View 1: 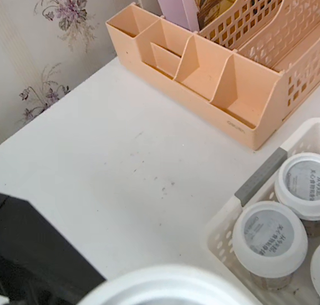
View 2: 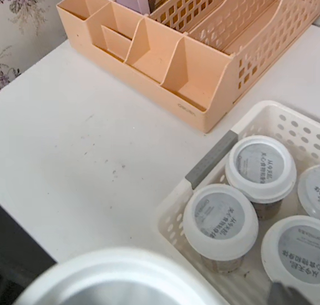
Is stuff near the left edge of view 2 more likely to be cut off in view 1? No.
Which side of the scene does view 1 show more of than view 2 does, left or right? Left.
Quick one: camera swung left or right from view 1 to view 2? Right.
